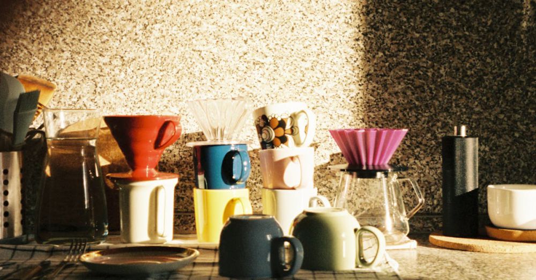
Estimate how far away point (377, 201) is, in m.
1.077
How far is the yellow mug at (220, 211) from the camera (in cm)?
104.9
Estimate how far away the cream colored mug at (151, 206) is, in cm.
103.3
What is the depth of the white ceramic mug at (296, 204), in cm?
104.3
